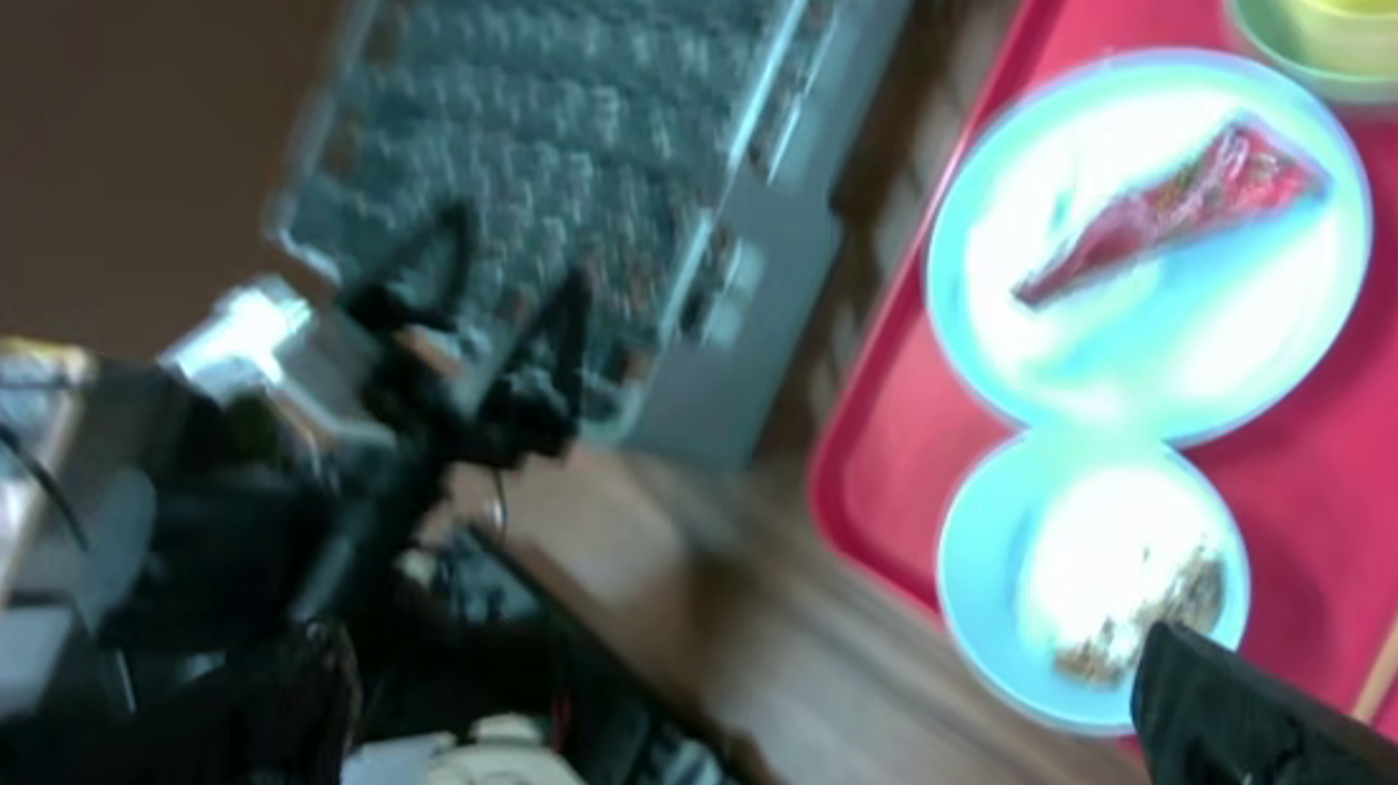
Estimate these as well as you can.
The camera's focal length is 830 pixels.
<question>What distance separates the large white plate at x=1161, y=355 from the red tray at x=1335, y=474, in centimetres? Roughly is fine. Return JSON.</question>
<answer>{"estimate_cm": 8}</answer>
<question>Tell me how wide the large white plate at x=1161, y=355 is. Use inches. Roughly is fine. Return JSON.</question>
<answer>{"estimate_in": 7}</answer>
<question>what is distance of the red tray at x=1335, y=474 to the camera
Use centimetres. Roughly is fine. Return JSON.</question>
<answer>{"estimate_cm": 33}</answer>
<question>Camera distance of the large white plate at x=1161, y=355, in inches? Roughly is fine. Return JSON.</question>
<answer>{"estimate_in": 15}</answer>
